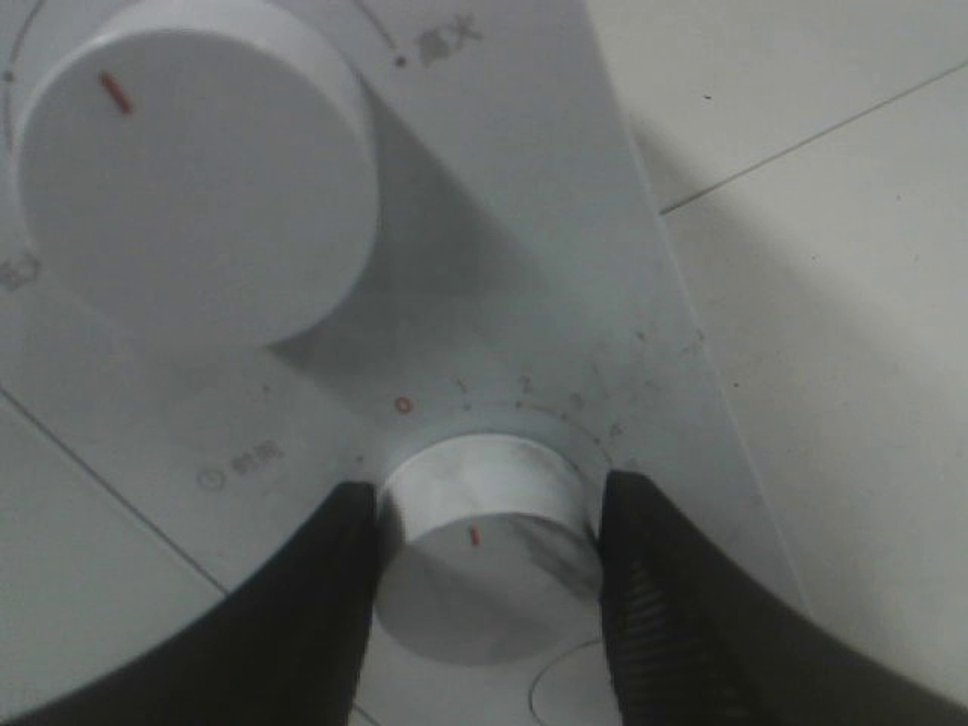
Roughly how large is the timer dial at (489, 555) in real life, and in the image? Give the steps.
Physical size ≈ 3.6 cm
Opposite edges: (489, 434), (489, 664)
Size in pixels = 664 - 434 = 230 px
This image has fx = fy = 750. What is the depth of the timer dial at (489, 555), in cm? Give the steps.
Distance = focal length * physical size / size in pixels = 750 * 3.6 / 230 = 11.7 cm
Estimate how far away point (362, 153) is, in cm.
8.1
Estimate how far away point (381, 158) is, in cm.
9.7
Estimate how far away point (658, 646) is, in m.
0.087
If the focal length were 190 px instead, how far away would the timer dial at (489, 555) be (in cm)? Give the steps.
Distance = focal length * physical size / size in pixels = 190 * 3.6 / 230 = 3.0 cm
